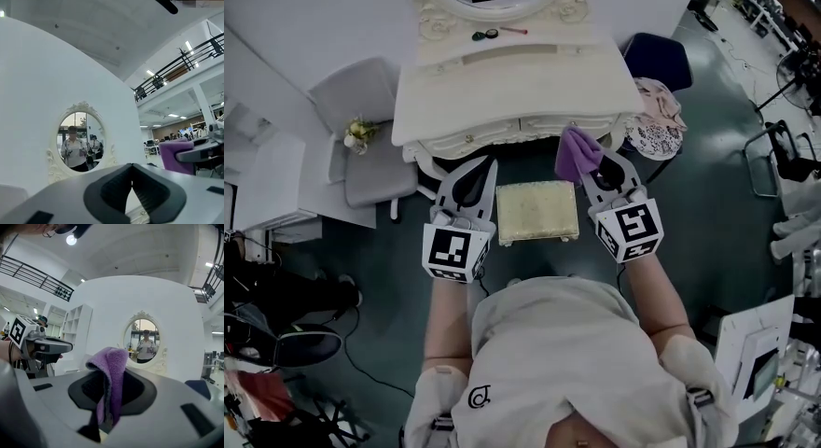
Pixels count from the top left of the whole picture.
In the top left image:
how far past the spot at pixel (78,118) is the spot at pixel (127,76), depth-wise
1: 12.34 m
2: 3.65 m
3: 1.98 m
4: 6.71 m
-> 2
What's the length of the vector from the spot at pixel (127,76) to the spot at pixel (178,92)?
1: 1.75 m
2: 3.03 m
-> 2
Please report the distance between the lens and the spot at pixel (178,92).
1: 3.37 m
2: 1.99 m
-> 2
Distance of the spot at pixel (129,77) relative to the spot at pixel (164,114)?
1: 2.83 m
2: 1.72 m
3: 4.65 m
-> 1
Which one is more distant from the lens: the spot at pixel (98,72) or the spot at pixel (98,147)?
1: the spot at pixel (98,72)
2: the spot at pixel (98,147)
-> 1
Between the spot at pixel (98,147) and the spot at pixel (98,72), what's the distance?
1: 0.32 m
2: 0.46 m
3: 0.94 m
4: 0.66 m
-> 3
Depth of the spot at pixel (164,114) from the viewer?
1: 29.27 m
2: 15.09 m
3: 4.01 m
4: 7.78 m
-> 3
